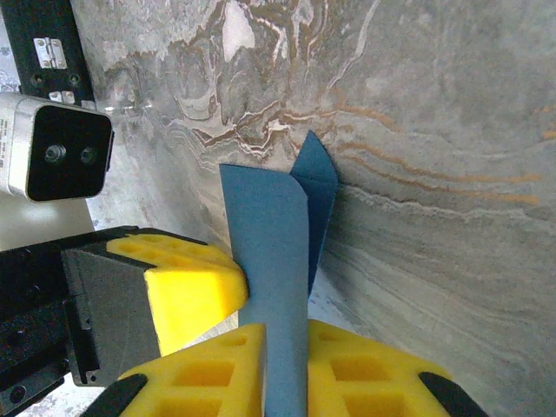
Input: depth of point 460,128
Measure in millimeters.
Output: About 60 millimetres
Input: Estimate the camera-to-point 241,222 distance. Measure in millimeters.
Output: About 132 millimetres
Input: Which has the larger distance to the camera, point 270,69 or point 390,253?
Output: Point 270,69
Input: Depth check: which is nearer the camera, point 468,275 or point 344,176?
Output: Point 468,275
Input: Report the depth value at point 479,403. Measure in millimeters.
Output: About 69 millimetres
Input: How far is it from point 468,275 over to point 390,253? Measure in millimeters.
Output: About 18 millimetres
